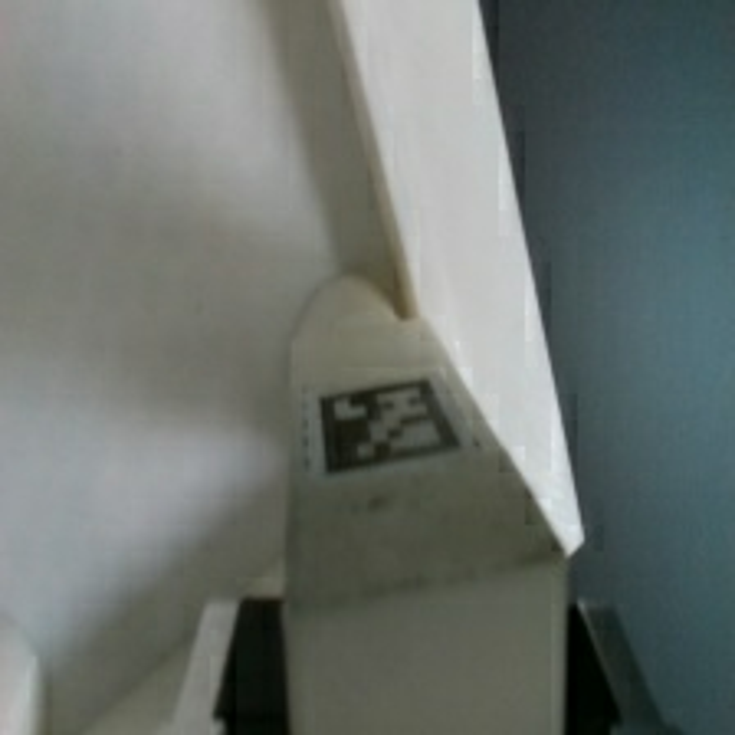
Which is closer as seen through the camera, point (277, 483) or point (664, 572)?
point (277, 483)

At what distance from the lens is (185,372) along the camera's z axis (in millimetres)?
142

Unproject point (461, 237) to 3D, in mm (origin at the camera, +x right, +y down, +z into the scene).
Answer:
(21, -16, 121)

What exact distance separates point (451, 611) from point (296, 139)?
95 mm

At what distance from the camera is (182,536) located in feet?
0.489

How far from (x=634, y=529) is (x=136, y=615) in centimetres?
16.0

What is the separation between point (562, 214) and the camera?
155mm

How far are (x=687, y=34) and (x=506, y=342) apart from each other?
0.274 feet

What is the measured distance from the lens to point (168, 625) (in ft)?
0.500

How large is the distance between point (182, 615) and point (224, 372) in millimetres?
44

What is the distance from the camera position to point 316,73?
0.443 ft

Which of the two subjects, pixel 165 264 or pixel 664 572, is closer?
pixel 165 264

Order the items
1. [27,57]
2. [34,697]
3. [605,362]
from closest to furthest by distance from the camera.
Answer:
[27,57] < [34,697] < [605,362]

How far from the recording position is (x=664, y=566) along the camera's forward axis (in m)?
0.182

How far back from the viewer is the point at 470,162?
118mm

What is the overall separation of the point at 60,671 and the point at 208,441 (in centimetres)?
5.7

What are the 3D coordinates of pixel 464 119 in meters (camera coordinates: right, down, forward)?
(0.021, -0.031, 0.116)

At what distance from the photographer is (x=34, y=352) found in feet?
0.442

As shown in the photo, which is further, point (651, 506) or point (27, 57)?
point (651, 506)

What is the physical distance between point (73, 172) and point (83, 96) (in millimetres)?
11

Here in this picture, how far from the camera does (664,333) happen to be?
0.549 ft

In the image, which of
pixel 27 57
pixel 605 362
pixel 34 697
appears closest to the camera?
pixel 27 57

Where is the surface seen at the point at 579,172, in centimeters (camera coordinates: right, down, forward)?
(6.1, -3.2, 15.4)
